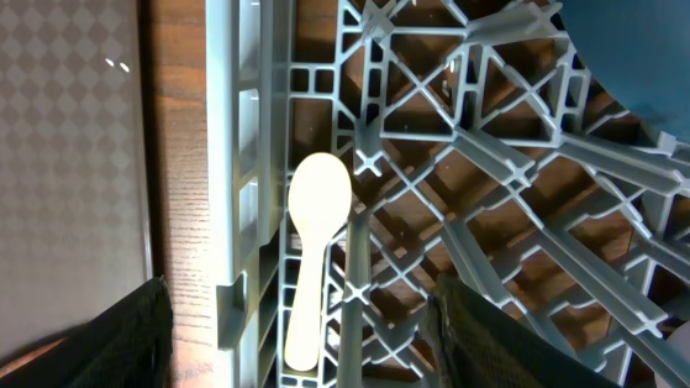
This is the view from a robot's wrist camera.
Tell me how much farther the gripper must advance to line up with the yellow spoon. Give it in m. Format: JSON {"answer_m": 0.111}
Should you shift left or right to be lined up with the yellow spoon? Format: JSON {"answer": "right"}
